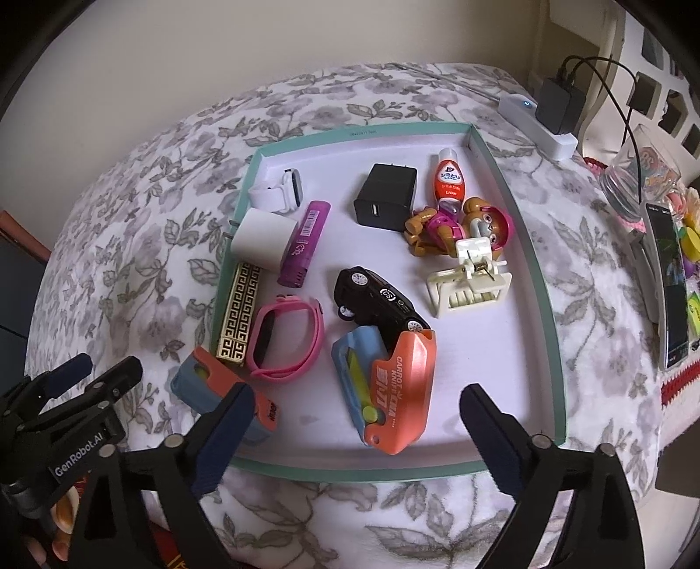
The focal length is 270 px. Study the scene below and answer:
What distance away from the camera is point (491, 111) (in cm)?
26.0

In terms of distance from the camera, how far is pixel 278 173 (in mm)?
259

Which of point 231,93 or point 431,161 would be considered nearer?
point 431,161

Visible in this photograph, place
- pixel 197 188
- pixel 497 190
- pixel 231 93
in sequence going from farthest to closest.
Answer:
pixel 231 93
pixel 197 188
pixel 497 190

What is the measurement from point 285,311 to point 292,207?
86 mm

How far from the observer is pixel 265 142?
0.29 meters

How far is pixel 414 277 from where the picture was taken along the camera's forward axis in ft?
0.63

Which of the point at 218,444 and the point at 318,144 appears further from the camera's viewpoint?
the point at 318,144

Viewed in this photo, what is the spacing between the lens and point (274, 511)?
149mm

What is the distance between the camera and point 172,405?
0.19 meters

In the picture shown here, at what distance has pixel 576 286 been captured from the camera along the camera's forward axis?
171 millimetres

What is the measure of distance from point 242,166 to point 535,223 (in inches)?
13.04

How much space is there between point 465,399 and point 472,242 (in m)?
0.09

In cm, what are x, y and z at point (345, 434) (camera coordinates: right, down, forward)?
(-0.6, 8.3, 16.4)

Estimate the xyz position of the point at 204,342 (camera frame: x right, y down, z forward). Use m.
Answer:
(-0.131, 0.030, 0.206)

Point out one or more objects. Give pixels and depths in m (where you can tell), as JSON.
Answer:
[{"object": "glass", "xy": [634, 179]}, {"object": "shallow teal-rimmed tray", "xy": [481, 365], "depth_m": 0.165}, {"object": "black charger", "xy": [387, 197], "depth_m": 0.187}, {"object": "black toy car", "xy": [378, 300], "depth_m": 0.159}, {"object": "purple stick", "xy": [304, 238], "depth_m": 0.207}, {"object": "white clip", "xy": [470, 280], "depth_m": 0.141}]

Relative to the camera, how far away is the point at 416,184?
0.20m

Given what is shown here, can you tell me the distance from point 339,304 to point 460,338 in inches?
3.39
